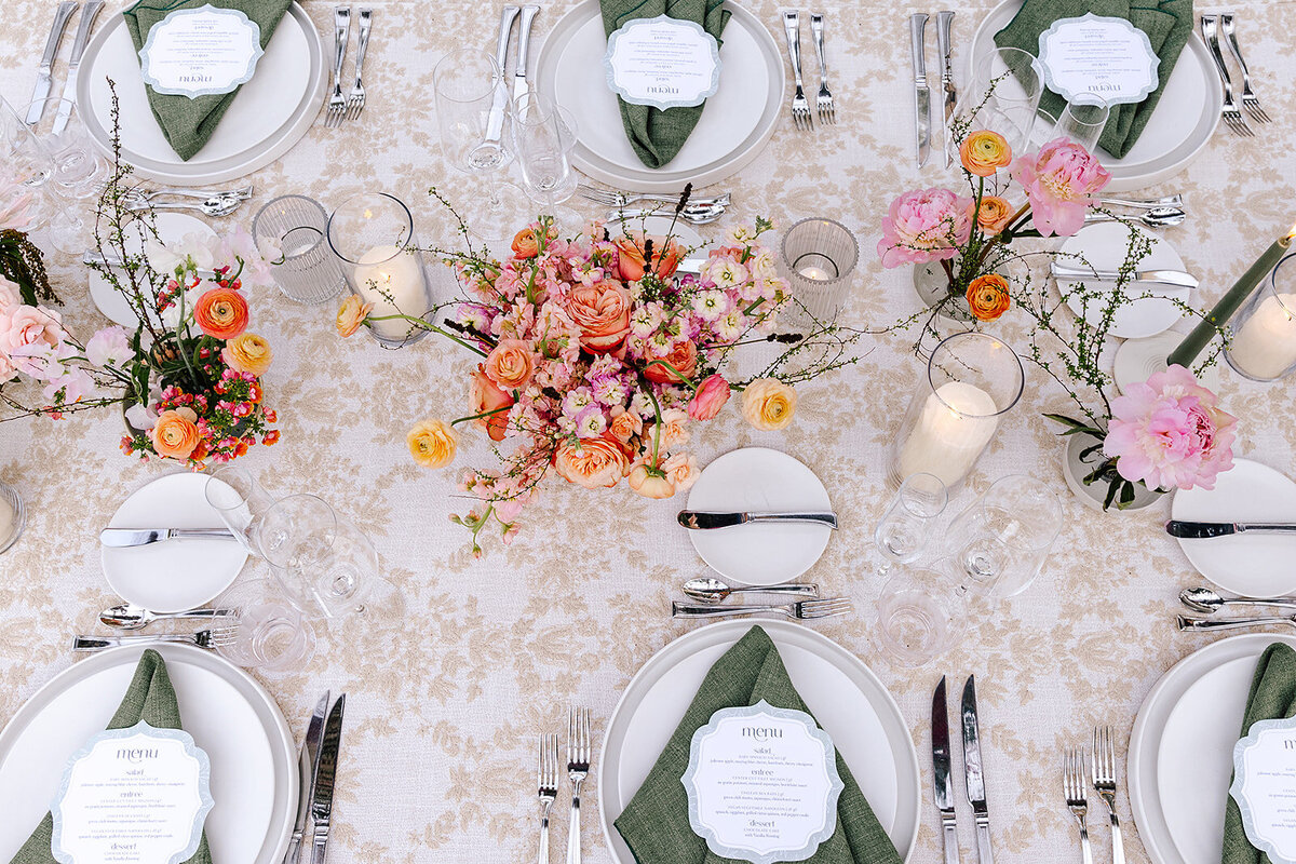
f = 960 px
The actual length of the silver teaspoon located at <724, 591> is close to 13.8 cm.
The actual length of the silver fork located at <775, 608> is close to 18.4 cm.
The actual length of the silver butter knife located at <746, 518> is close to 16.8 cm.
